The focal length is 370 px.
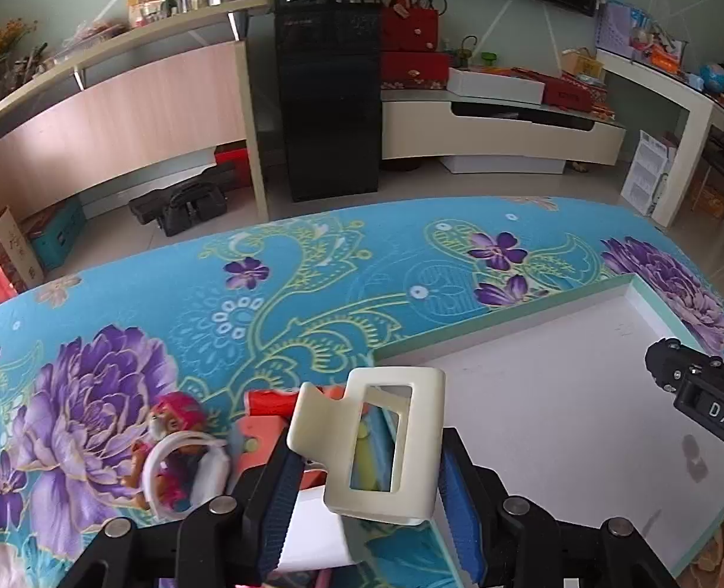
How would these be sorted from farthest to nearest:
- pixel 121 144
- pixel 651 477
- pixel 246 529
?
pixel 121 144, pixel 651 477, pixel 246 529

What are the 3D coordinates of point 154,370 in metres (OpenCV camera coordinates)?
(-0.168, 0.058, 0.256)

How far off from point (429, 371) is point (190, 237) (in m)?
1.177

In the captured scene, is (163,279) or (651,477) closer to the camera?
(651,477)

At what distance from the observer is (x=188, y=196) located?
915 mm

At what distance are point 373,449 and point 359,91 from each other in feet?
3.781

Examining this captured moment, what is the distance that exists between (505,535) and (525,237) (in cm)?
36.5

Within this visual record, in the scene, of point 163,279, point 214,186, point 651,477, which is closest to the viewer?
point 651,477

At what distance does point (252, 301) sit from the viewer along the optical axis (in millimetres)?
304

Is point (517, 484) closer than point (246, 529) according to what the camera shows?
No

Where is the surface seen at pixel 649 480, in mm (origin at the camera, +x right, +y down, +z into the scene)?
(209, 126, 175)

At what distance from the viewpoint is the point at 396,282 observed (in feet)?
1.048

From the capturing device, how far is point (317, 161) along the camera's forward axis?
1.203 metres

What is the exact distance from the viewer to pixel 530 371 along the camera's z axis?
252 millimetres

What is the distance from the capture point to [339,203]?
4.209ft

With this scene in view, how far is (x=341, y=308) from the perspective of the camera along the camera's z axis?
0.984 ft

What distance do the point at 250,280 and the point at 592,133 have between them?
1778 millimetres

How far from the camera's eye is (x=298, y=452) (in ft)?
0.324

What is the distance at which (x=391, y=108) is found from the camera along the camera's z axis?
1.150 m

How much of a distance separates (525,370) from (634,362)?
0.117 meters

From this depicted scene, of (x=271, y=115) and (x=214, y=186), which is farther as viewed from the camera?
(x=271, y=115)

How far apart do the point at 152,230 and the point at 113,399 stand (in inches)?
46.14

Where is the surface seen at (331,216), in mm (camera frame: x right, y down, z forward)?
(-33, -86, 394)
